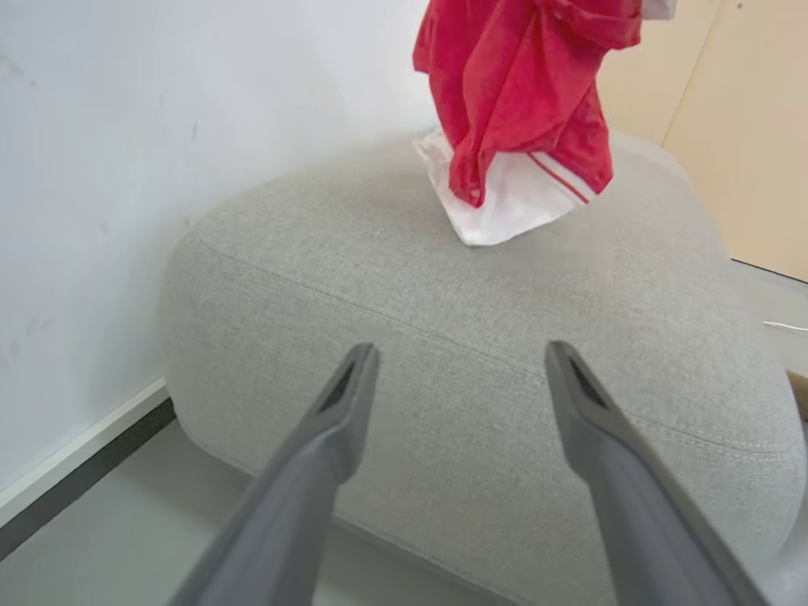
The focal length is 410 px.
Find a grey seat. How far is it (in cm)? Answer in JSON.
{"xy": [385, 253], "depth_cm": 32.5}
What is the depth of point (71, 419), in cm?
42.0
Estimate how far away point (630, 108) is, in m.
1.40
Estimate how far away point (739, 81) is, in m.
1.26
